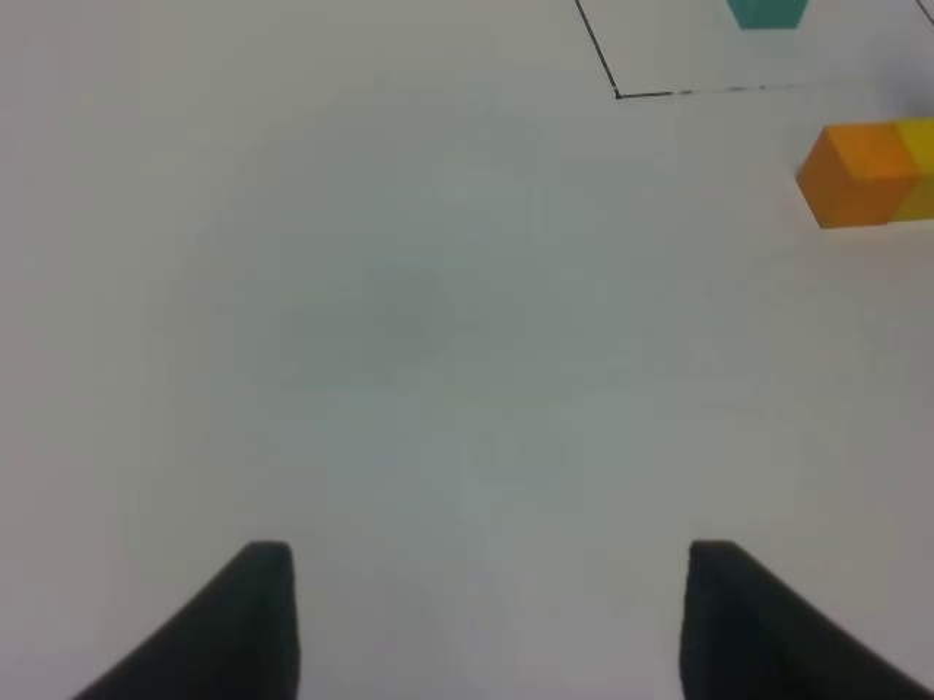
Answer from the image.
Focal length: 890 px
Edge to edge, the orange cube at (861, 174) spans 6.3 centimetres.
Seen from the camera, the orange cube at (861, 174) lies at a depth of 45.2 centimetres.
